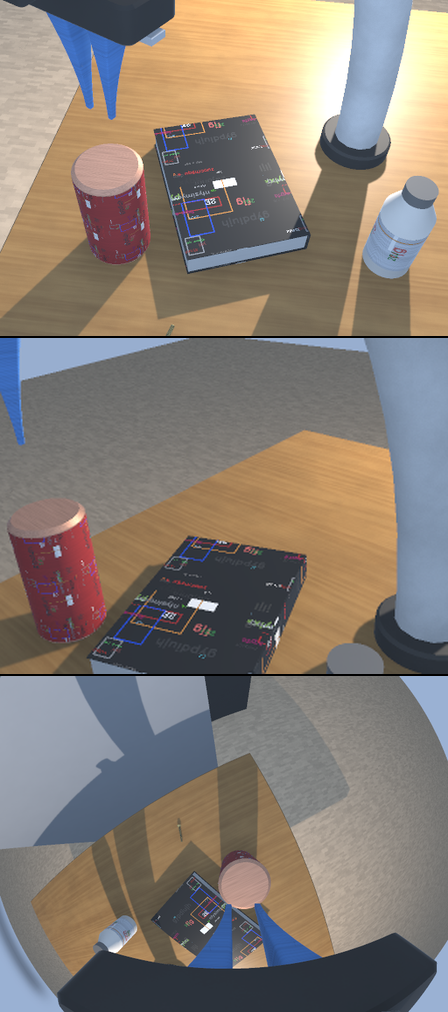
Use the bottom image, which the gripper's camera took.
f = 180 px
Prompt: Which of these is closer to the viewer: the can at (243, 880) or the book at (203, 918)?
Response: The can is the nearer one.

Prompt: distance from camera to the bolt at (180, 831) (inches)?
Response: It's 12.8in away.

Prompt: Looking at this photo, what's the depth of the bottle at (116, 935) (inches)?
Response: It's roughly 10.5in from the lens.

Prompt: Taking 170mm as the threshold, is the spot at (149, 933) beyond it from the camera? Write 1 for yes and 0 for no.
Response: 1

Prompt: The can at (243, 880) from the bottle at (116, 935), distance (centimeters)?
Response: Around 27.3cm, point to point.

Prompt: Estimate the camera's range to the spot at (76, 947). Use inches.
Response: Roughly 14.0in from the viewpoint.

